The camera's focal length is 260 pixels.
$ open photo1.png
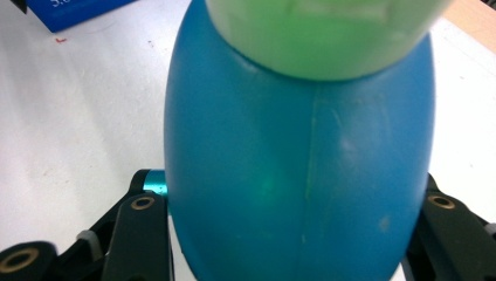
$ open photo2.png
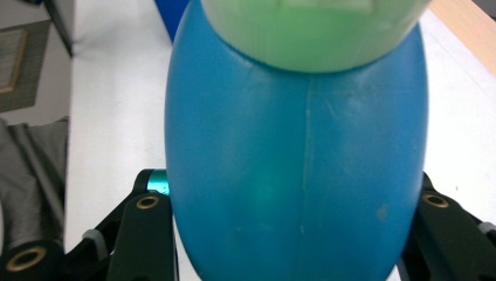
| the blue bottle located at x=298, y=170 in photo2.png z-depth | 55 mm. |
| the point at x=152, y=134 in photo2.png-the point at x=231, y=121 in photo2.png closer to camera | The point at x=231, y=121 in photo2.png. |
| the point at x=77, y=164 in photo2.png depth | 285 mm. |
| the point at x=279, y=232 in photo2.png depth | 58 mm. |
